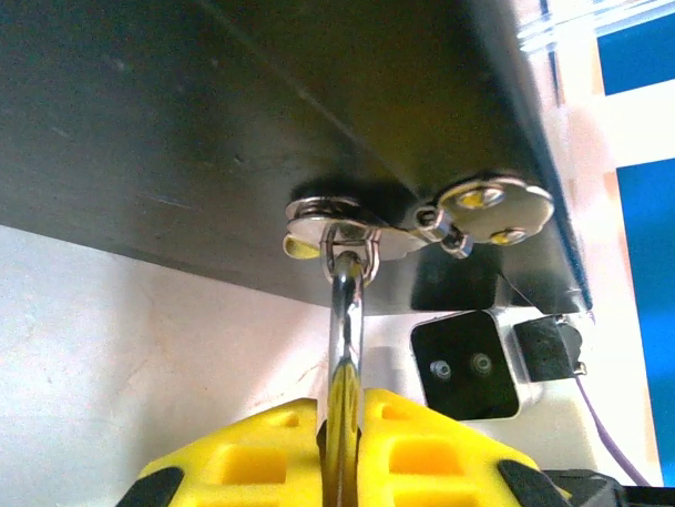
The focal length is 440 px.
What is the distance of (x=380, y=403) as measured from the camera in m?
0.084

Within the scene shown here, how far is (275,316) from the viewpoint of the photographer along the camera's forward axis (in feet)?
0.445

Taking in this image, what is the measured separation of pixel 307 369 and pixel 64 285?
3.29 inches

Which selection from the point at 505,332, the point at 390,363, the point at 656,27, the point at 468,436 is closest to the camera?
the point at 468,436

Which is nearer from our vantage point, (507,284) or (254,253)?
(254,253)

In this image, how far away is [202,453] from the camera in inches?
2.65

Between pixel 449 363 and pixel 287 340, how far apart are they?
2.51 inches

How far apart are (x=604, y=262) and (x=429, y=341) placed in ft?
1.691

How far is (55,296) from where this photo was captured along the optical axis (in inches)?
3.20

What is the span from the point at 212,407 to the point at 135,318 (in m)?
0.032

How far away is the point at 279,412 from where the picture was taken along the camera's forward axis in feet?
0.265

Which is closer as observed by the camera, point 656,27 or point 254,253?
point 254,253

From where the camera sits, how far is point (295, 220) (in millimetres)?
75

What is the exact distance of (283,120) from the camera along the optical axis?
0.169 feet

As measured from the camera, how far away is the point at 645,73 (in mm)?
606

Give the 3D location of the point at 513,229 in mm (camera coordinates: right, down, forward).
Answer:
(32, -4, 80)

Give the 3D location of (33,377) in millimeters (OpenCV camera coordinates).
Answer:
(-54, 22, 76)

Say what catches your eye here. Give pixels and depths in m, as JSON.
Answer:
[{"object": "hasp", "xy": [360, 223], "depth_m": 0.075}, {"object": "padlock", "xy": [345, 323], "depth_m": 0.070}]
